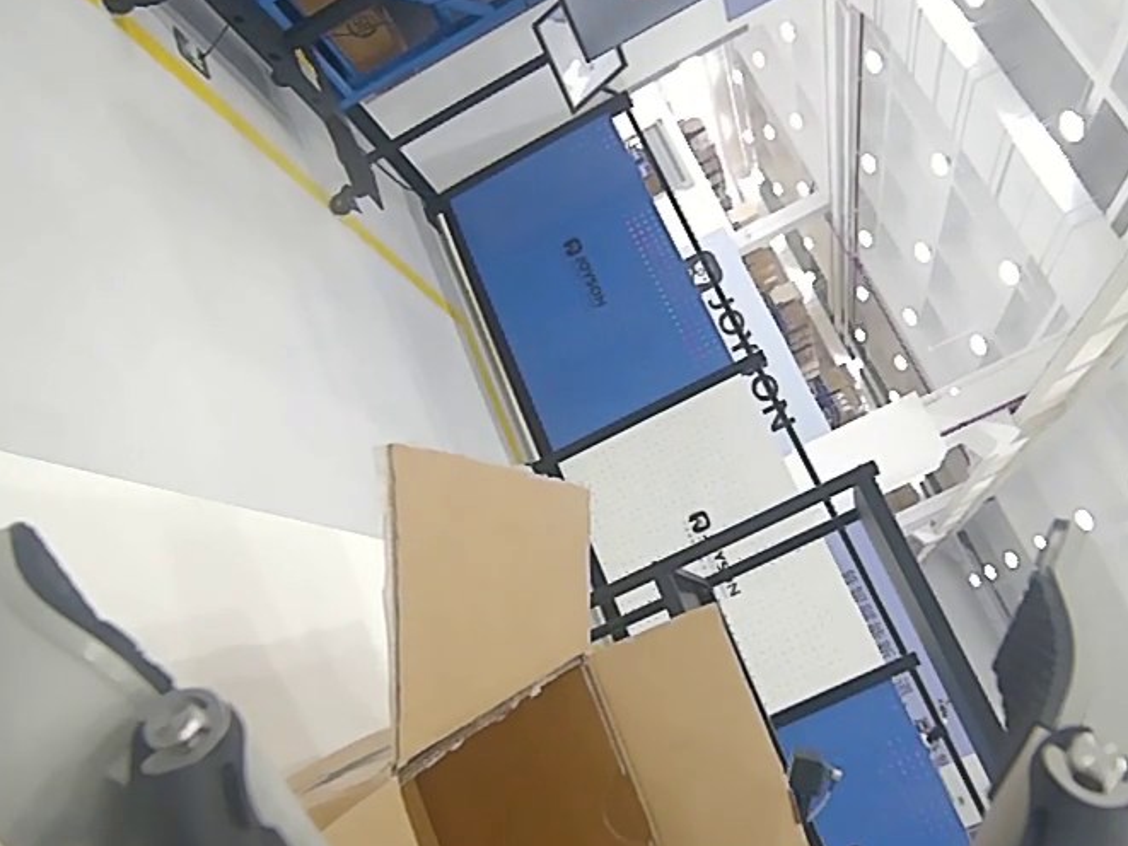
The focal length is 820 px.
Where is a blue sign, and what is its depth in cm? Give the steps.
Position in the image: (586, 283)
Endpoints: (497, 320), (668, 238)
Size in the image = sqrt((668 - 497)^2 + (320 - 238)^2) = 190 px
Actual size ≈ 84.9 cm
Depth = focal length * actual size / size in the image = 820 * 84.9 / 190 = 366.4 cm
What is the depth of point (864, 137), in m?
5.88
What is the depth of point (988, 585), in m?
6.24
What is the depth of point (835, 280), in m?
6.10
